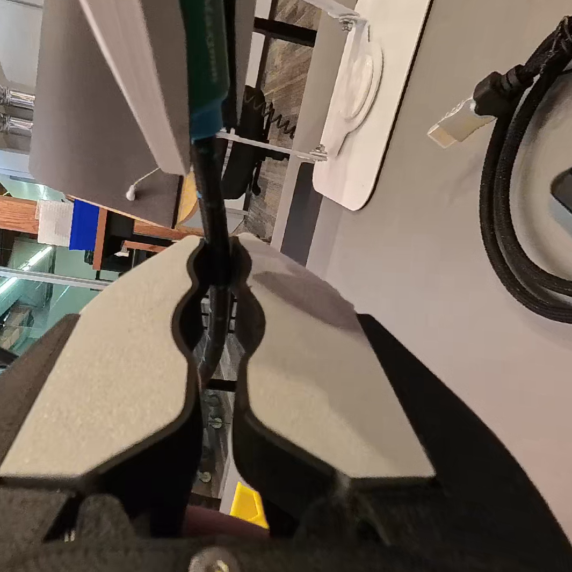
Compared with the point at (412, 238), is the point at (208, 398) farther from the camera? (yes/no)
yes
Along the camera's viewing axis, how much farther is the point at (230, 486) than the point at (187, 164) (metres)? A rough figure will do.
Depth difference is 0.68 metres.
What's the depth of the green plug at (203, 38) in this frame (metres)? A rough figure will do.
It's about 0.08 metres away.
Tell me the distance from the viewpoint to the point at (413, 51). [metres] A rough figure will do.
Close to 0.37 metres.
What is the Euclidean distance between the green plug at (203, 38) and the point at (451, 19) (metres)? A rough figure will do.
The distance is about 0.32 metres.
